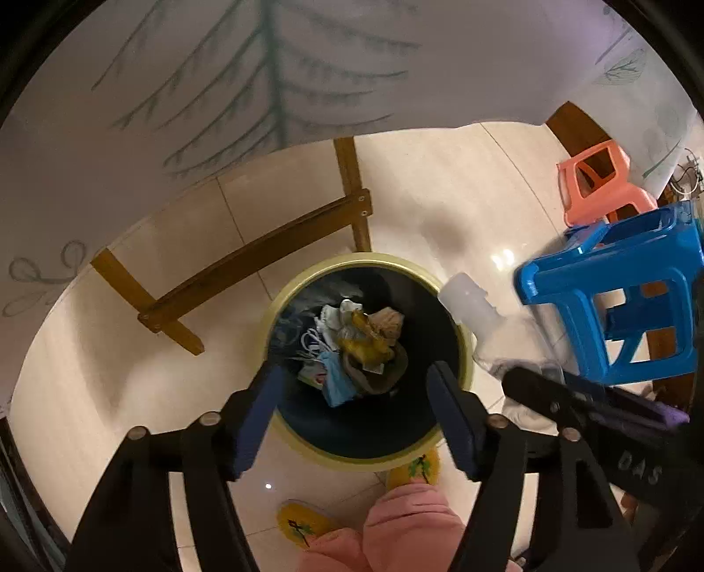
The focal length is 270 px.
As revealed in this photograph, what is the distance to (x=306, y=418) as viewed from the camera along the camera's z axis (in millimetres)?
322

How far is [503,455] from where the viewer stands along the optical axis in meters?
0.06

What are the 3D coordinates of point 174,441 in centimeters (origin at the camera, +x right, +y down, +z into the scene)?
(-5.7, 4.7, 6.6)

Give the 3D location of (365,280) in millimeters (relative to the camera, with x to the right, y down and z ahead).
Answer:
(21, -24, 365)

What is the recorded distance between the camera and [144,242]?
1.673 feet

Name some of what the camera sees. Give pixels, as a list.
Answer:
- hanging tablecloth [176,88]

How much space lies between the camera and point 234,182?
1.814ft

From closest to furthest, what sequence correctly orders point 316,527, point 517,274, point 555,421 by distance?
point 555,421 < point 316,527 < point 517,274

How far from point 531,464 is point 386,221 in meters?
0.54

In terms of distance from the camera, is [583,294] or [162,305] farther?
[583,294]

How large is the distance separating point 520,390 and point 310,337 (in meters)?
0.38

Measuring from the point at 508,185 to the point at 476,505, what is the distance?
0.80m

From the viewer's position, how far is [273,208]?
54.9 cm

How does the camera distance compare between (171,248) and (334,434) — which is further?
(171,248)

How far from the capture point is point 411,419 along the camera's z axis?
12.92 inches

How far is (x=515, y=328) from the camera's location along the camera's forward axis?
132 millimetres

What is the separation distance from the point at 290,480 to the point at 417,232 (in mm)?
594

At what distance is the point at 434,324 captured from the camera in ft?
1.09
